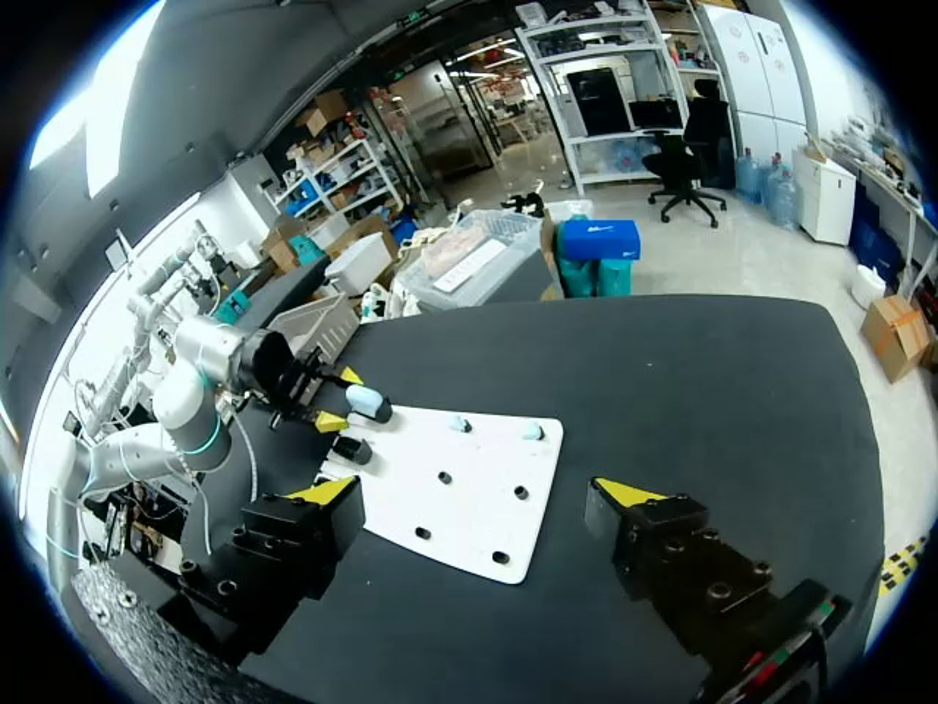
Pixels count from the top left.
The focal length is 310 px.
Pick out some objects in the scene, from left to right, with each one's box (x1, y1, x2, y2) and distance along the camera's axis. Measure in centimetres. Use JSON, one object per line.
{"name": "cardboard box", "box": [261, 216, 305, 273], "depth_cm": 282.6}
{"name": "gray plastic crate", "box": [268, 293, 359, 403], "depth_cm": 54.6}
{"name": "white board with holes", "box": [321, 406, 563, 584], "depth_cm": 27.4}
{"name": "cardboard box", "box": [325, 216, 399, 260], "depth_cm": 269.2}
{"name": "clear plastic bin", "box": [397, 210, 542, 309], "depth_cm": 81.6}
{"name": "cardboard box", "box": [541, 213, 564, 301], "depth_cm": 118.6}
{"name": "blue box", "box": [557, 220, 640, 261], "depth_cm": 113.2}

